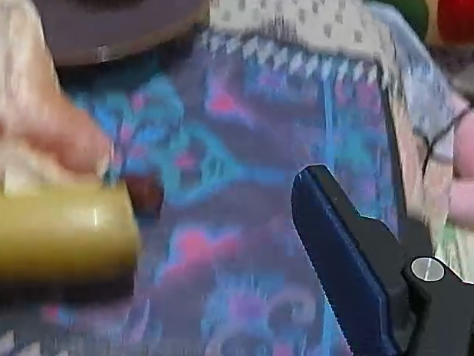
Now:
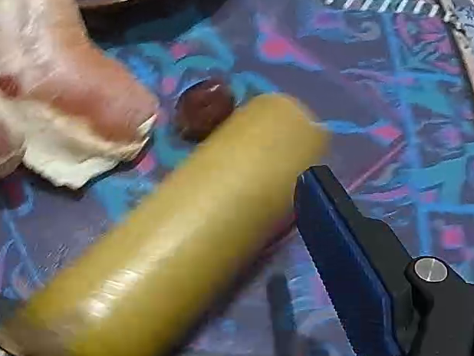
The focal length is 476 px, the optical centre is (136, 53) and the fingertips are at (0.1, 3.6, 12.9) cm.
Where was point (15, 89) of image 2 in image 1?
out of view
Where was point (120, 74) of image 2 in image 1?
[85, 122]
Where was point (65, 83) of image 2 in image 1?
[40, 127]
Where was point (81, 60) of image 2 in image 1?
[55, 108]
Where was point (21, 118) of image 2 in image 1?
[3, 153]
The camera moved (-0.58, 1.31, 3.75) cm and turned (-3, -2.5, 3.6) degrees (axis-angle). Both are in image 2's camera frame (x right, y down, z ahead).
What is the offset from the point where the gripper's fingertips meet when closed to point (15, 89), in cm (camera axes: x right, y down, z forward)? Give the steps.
Same point in image 1: out of view, so can't triangulate
Estimated depth ≈ 15.9 cm
Right of the camera = (x - centre x) × depth / focal length = (15 - 136) × 15.9 / 476 = -4.0 cm
Down from the camera = (y - centre y) × depth / focal length = (89 - 53) × 15.9 / 476 = 1.2 cm
From the fingertips = (right, down, depth) - fingertips = (-4.0, 1.2, 15.9) - (0.1, 3.6, 12.9) = (-4.1, -2.4, 3.0) cm
Between the fingers? no
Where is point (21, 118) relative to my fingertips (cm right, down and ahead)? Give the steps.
Same point in image 1: (3, 153)
Lens distortion: too large to triangulate
Estimated depth ≈ 15.7 cm
Right of the camera = (x - centre x) × depth / focal length = (21 - 136) × 15.7 / 476 = -3.8 cm
Down from the camera = (y - centre y) × depth / focal length = (118 - 53) × 15.7 / 476 = 2.1 cm
From the fingertips = (right, down, depth) - fingertips = (-3.8, 2.1, 15.7) - (0.1, 3.6, 12.9) = (-3.9, -1.5, 2.8) cm
Between the fingers? no
